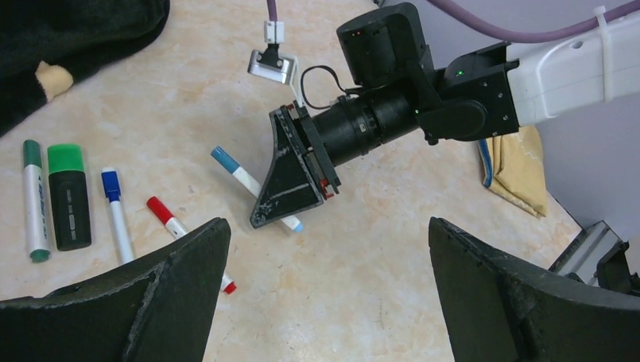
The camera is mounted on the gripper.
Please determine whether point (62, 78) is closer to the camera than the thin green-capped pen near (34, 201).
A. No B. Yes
A

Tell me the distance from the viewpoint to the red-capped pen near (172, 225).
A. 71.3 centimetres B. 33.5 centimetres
B

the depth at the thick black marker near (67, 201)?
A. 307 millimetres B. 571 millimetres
A

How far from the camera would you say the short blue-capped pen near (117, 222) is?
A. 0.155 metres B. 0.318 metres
B

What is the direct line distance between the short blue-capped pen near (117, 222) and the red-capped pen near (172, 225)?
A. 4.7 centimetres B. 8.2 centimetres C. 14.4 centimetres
A

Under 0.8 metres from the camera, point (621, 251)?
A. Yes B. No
A

